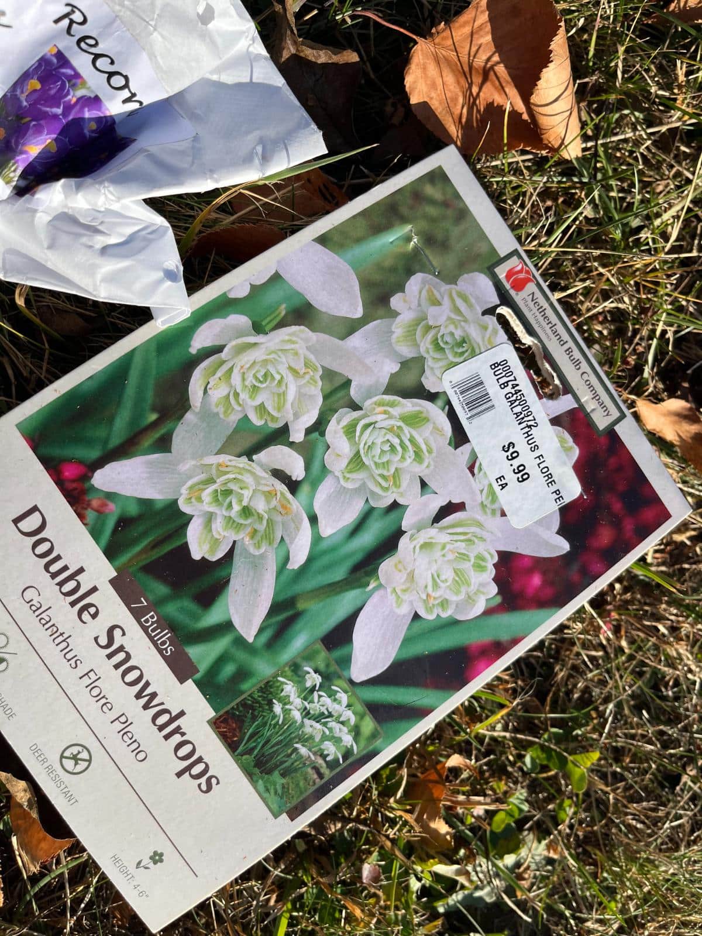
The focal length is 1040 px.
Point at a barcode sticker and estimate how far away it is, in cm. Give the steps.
Position in the image: (511, 434)
Opposite edges: (474, 358), (549, 513)
Apparent size = √((549 - 474)² + (513 - 358)²) = 172 px
Real size ≈ 5.2 cm
Distance from the camera = focal length × real size / apparent size = 1040 × 5.2 / 172 = 31.4 cm
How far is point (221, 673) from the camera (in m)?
0.30
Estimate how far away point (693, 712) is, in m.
0.37
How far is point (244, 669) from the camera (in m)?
0.30
